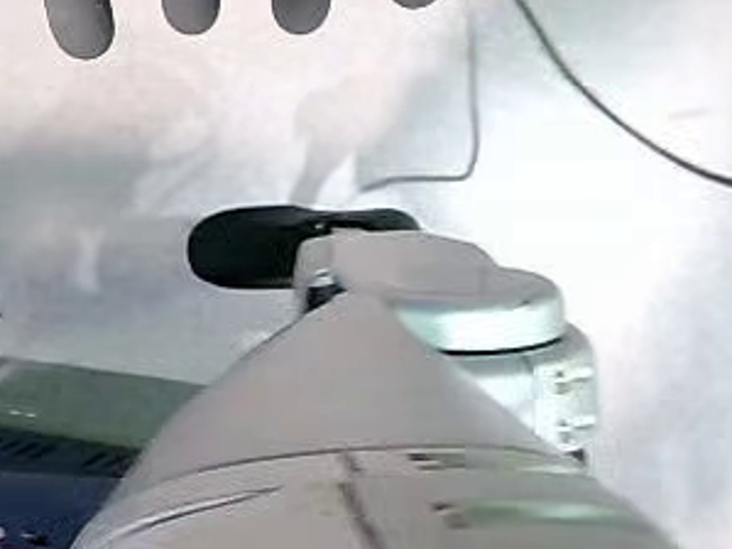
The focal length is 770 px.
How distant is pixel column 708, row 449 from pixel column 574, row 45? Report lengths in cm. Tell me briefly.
It's about 33.6cm.
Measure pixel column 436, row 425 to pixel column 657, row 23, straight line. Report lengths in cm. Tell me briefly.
60.5cm or so.
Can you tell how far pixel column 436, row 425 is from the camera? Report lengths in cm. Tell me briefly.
Its depth is about 11.1cm.
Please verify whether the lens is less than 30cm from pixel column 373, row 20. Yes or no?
No.
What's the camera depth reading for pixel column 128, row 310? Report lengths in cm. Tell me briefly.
Somewhere near 65.1cm.
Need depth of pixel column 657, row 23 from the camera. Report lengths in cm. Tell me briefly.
It's roughly 63.4cm from the lens.
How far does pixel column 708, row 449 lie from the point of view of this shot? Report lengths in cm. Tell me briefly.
Somewhere near 68.2cm.
